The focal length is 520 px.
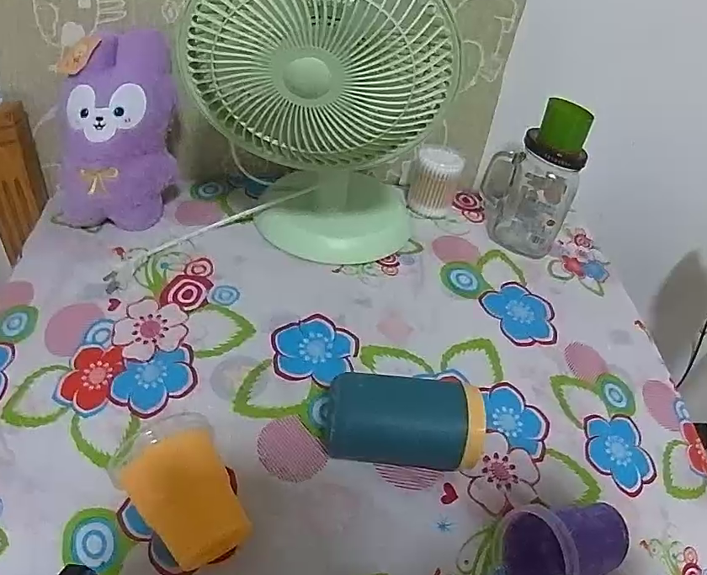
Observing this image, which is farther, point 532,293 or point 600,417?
point 532,293

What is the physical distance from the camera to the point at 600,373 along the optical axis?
0.480 metres

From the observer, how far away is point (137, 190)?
1.703 feet

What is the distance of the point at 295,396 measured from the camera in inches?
15.98

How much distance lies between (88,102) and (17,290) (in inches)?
8.34

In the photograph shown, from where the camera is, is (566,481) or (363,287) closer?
(566,481)

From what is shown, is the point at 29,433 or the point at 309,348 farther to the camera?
the point at 309,348

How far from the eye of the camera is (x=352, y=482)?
355mm

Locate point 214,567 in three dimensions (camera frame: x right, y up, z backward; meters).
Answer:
(-0.092, -0.180, -0.293)

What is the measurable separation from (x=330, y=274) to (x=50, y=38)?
43.1 centimetres

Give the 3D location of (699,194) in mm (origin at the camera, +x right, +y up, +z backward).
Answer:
(581, 196, -732)

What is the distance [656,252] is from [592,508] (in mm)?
667

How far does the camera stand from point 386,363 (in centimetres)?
44.6

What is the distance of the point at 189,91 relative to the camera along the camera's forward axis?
414 millimetres

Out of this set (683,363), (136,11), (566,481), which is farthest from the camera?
(683,363)

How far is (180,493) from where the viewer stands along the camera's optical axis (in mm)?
274

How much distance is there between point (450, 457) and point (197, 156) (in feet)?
1.569

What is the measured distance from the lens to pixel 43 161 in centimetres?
57.1

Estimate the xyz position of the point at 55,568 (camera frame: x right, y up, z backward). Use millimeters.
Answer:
(-205, -181, -270)

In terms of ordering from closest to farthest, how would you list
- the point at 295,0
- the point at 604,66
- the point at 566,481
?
the point at 295,0
the point at 566,481
the point at 604,66

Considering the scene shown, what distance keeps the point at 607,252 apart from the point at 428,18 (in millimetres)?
606

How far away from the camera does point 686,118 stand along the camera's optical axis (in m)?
0.635

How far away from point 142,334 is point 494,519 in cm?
33.6
